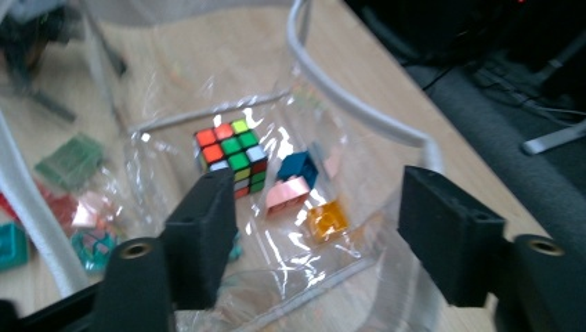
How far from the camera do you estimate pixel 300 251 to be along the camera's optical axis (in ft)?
0.989

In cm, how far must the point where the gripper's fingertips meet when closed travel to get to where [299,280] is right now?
20.0

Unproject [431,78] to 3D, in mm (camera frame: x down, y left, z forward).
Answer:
(-478, -753, 1610)

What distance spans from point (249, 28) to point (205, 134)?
0.273 meters

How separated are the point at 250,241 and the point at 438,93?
1559 mm

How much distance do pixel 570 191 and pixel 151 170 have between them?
173.9 centimetres

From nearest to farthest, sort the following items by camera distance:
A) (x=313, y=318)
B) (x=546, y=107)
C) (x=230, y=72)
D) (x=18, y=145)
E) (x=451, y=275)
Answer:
1. (x=451, y=275)
2. (x=313, y=318)
3. (x=18, y=145)
4. (x=230, y=72)
5. (x=546, y=107)

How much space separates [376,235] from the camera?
1.044 ft

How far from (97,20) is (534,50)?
7.541ft

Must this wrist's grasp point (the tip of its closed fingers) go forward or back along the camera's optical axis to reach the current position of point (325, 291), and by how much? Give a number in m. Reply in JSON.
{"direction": "forward", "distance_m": 0.170}

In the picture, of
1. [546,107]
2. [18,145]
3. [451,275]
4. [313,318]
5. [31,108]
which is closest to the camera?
[451,275]

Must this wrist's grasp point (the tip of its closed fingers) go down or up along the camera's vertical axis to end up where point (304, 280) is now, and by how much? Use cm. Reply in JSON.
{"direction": "down", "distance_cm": 10.0}

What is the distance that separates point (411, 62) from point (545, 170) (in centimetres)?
82.9

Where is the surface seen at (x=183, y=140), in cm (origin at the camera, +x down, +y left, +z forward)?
(-3.1, 12.5, 34.5)

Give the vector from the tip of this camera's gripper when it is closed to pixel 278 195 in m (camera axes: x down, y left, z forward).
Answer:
(0.020, 0.022, 0.183)

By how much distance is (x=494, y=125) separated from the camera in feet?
4.898

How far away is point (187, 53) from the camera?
1.390 ft

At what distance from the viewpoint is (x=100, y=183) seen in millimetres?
301

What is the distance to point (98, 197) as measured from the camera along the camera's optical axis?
26.2 centimetres

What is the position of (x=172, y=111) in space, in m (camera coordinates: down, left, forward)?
(-0.068, 0.146, 0.365)

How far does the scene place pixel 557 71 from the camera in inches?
64.36

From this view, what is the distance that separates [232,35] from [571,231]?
1.528 m

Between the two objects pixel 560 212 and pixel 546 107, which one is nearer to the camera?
pixel 560 212

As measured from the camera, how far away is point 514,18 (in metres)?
1.257

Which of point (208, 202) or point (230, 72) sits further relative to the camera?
point (230, 72)

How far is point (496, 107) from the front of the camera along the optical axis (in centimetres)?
157.9

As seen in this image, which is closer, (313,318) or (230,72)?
(313,318)
